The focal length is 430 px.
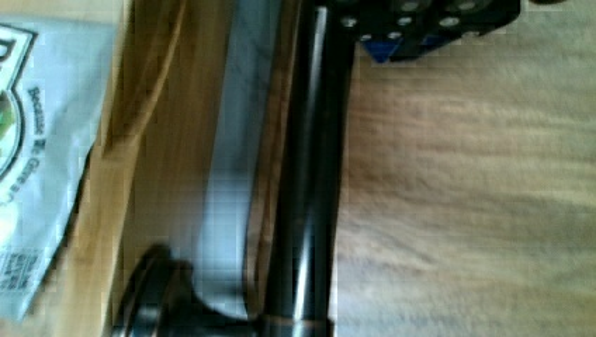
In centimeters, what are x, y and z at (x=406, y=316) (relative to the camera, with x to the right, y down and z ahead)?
(4.8, 7.1, 20.3)

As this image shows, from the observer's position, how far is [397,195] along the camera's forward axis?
21.4 centimetres

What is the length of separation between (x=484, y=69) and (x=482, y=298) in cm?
11.5

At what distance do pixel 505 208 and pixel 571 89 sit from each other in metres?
0.07

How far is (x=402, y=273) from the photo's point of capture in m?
0.21

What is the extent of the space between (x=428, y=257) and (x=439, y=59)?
0.10m

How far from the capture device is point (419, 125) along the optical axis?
0.724 ft

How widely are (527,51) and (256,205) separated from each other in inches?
6.42

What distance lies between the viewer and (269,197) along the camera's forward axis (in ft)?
0.70

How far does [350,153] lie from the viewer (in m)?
0.22

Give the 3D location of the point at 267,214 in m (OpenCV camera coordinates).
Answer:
(-0.018, 0.024, 0.211)

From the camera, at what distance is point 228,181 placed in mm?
214

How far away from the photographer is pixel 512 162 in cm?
21.7

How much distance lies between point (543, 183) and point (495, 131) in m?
0.03

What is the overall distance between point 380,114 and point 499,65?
6.9 cm

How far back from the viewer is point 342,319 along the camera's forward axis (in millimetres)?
202

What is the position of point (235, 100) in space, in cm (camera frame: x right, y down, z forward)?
(-3.6, -3.3, 22.3)

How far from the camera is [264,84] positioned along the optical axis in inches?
8.87
